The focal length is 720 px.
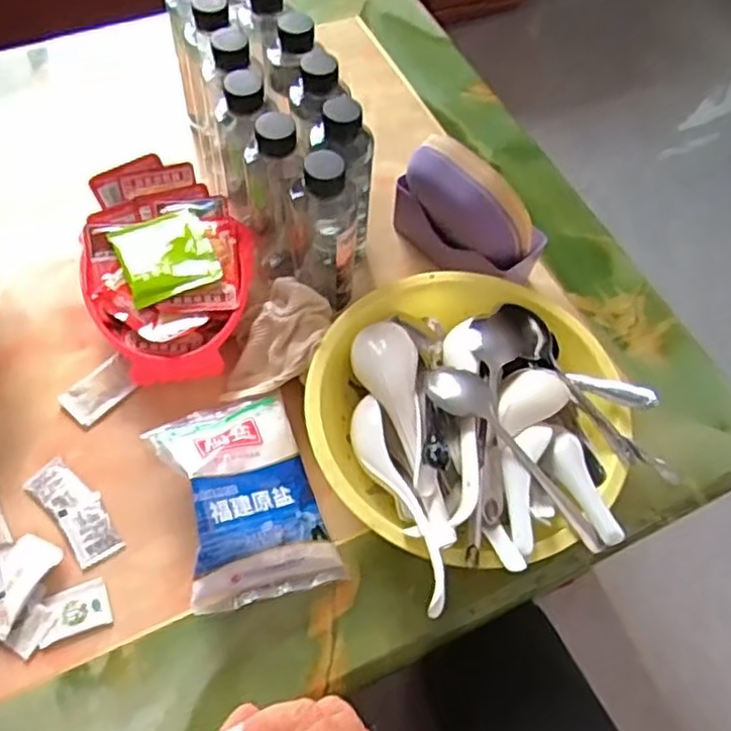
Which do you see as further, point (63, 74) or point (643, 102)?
point (643, 102)

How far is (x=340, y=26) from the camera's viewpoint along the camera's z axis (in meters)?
0.891

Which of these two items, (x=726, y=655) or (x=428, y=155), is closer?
(x=428, y=155)

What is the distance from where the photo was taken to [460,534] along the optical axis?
516 millimetres

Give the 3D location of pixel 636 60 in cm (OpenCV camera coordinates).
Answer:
(63.2, -71.3, 168.8)

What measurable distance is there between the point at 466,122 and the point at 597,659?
0.766m

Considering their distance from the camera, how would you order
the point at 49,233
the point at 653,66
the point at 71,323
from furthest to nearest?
the point at 653,66
the point at 49,233
the point at 71,323

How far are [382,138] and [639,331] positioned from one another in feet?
1.141

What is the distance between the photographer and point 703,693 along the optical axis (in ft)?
3.469

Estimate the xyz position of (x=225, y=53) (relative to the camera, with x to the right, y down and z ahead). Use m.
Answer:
(-0.117, -0.262, 0.607)

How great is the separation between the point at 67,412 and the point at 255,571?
22.2 cm

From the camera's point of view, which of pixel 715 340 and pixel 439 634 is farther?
pixel 715 340

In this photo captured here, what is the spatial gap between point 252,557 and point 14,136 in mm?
570

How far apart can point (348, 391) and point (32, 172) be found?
0.466m

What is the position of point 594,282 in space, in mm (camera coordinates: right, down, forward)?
(229, -83, 725)

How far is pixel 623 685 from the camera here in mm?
1009

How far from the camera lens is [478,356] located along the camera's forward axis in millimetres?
587

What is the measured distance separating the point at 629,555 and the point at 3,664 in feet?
2.746

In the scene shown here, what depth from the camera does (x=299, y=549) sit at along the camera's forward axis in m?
0.542

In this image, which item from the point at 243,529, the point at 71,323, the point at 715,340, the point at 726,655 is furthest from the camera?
the point at 715,340

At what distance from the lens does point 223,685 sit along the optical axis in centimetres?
52.0

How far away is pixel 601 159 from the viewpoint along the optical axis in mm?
1425

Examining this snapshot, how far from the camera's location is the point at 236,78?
23.08 inches
